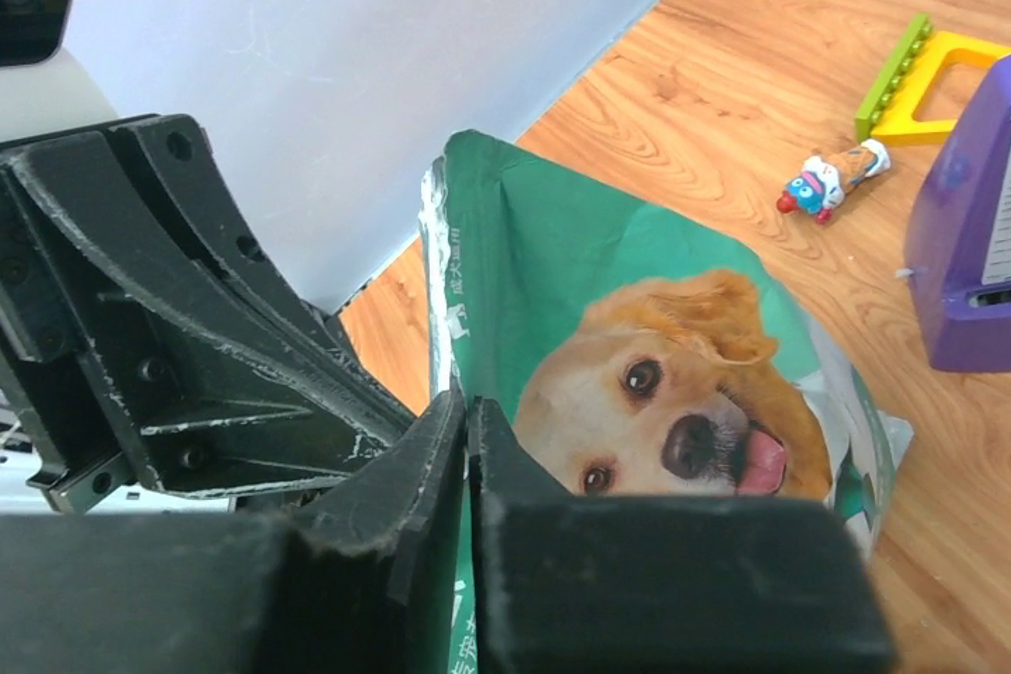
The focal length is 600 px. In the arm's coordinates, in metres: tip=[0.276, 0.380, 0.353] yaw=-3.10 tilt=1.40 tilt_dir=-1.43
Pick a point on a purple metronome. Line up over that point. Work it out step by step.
Purple metronome: pixel (999, 238)
Going straight down, the gripper lands at: (466, 406)
Offset right in the picture ≈ 0.174 m
Offset up in the picture ≈ 0.130 m
Picture right, in the arm's axes = (cos(yaw), sin(yaw)) = (cos(-3.10), sin(-3.10)) = (-0.999, -0.042)
Picture up, in the arm's axes = (-sin(yaw), cos(yaw)) = (0.042, -0.999)
Move = offset right × picture right + offset up × picture up = 0.174 × (-0.999, -0.042) + 0.130 × (0.042, -0.999) = (-0.168, -0.137) m
Target = tip + move = (0.276, 0.380) + (-0.168, -0.137) = (0.108, 0.243) m
Distance to move = √((-0.168)² + (-0.137)²) = 0.217 m
Lined up to begin with (within 0.02 m)? 0.217 ≥ 0.02, so no
